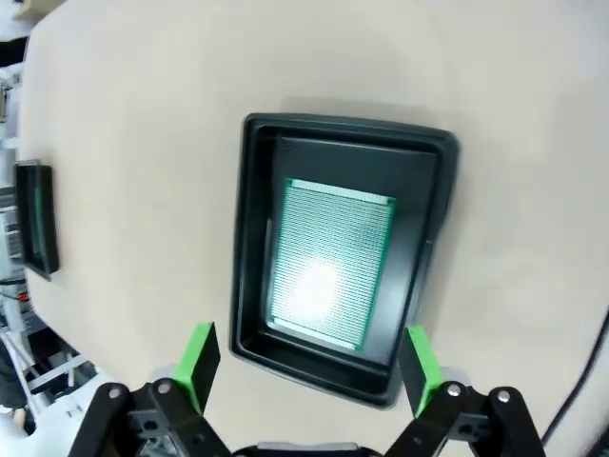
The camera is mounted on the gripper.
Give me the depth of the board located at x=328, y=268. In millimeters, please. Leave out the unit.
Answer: 249
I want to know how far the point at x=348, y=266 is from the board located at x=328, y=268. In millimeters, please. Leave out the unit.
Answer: 16
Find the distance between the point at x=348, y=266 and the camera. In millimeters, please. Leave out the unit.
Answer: 241
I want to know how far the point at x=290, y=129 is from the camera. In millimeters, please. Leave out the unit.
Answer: 225
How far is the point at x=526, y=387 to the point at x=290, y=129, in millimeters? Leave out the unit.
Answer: 258
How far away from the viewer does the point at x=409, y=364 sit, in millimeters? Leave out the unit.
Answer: 120
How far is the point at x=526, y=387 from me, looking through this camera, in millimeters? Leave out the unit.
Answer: 200
